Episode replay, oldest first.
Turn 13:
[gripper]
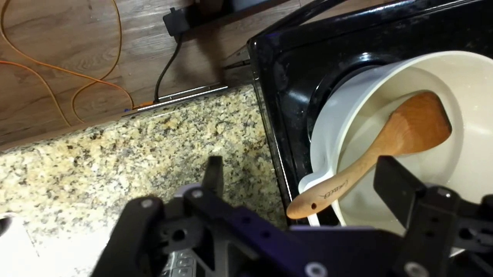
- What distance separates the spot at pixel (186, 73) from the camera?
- 1.216 m
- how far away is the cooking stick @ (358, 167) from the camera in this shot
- 0.296 m
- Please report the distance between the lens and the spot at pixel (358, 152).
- 0.391 m
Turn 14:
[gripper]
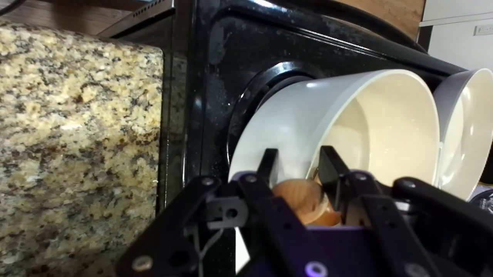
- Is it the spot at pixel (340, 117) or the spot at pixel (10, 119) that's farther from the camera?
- The spot at pixel (340, 117)
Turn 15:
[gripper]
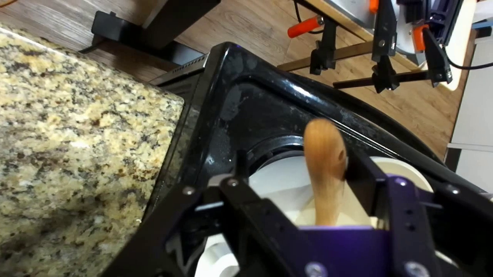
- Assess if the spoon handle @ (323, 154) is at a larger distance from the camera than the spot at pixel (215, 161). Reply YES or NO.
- NO
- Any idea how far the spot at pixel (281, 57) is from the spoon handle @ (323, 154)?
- 1.314 m
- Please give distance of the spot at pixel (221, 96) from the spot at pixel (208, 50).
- 0.997 m
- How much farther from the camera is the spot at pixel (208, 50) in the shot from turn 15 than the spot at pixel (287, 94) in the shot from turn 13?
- 0.815 m
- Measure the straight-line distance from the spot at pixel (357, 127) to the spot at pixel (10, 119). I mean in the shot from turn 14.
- 0.363 m
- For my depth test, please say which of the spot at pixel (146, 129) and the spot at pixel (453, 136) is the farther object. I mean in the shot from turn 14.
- The spot at pixel (453, 136)
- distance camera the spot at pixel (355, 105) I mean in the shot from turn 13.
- 0.284 m
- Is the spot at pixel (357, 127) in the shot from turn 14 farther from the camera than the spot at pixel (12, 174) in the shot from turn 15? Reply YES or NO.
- YES
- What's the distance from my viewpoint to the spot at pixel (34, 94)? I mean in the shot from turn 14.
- 0.233 m
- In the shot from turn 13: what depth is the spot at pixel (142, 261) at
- 0.081 m
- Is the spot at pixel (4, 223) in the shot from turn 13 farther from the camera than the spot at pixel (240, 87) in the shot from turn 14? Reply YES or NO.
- YES
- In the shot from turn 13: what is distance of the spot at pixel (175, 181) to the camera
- 0.444 m
